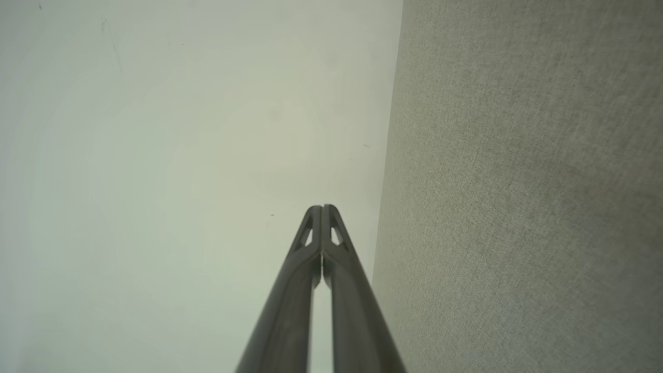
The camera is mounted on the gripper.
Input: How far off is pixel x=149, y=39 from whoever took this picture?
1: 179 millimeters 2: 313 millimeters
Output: 2
